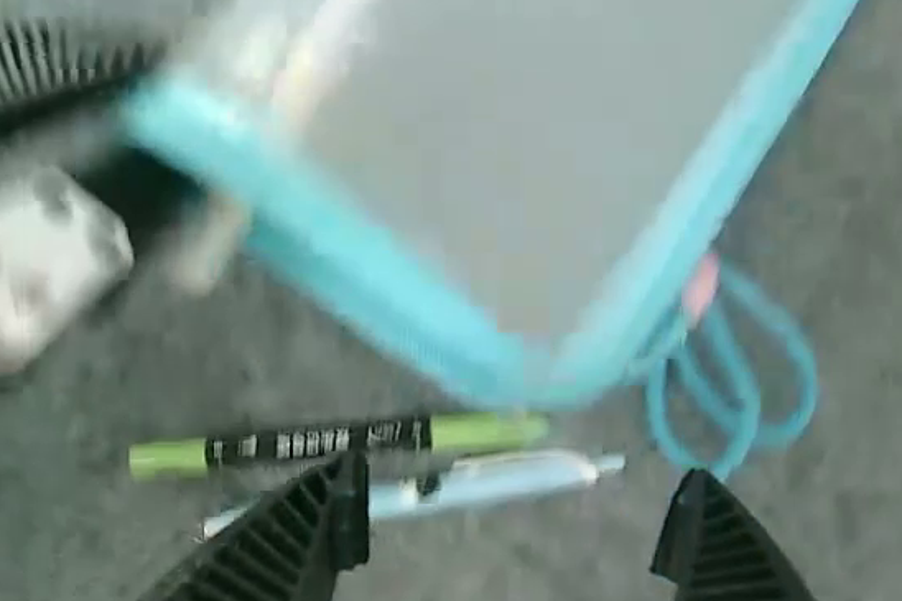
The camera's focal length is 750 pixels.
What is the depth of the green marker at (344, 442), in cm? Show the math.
Real size ≈ 14.5 cm
Edges: (129, 460), (547, 426)
Size in pixels = sqrt((547 - 129)^2 + (460 - 426)^2) = 419 px
Distance from the camera = focal length * real size / size in pixels = 750 * 14.5 / 419 = 26.0 cm
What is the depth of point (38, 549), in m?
0.26
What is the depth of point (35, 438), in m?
0.26
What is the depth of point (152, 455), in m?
0.26
